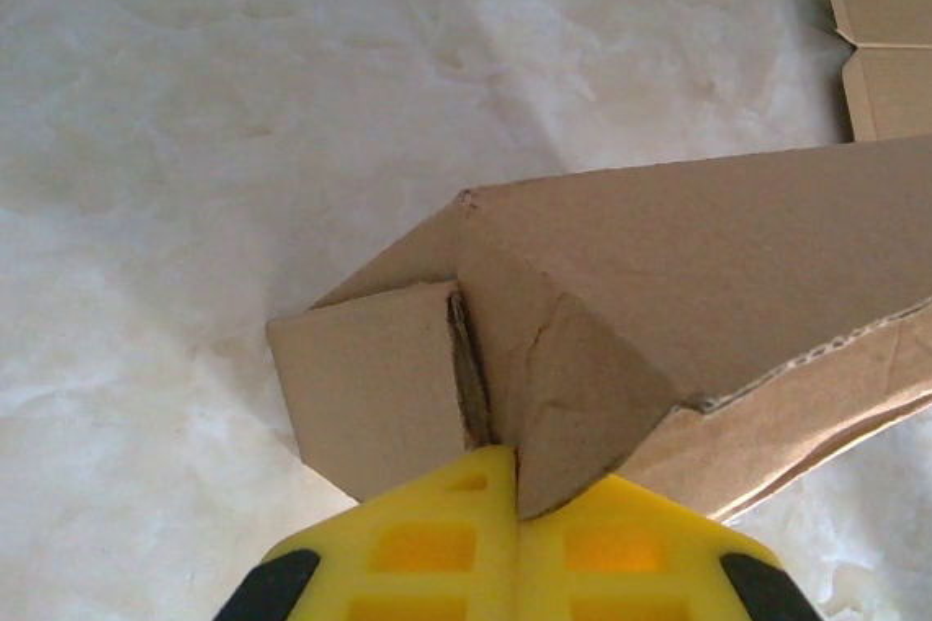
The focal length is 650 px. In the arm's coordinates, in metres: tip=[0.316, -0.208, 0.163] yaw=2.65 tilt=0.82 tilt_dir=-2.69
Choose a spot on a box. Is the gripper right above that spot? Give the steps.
Box: pixel (699, 327)
Spot straight below the gripper: (390, 447)
Offset right in the picture ≈ 0.004 m
Offset up in the picture ≈ 0.022 m
Picture right, in the arm's axes = (cos(yaw), sin(yaw)) = (cos(2.65), sin(2.65)) = (-0.882, 0.472)
Picture up, in the arm's axes = (-sin(yaw), cos(yaw)) = (-0.472, -0.882)
Move = offset right * picture right + offset up * picture up = 0.004 * (-0.882, 0.472) + 0.022 * (-0.472, -0.882) = (-0.014, -0.018) m
Goal = tip + move = (0.316, -0.208) + (-0.014, -0.018) = (0.302, -0.226) m
Distance to move = sqrt((-0.014)^2 + (-0.018)^2) = 0.023 m
Lined up (within 0.02 m)? 0.023 >= 0.02, so no
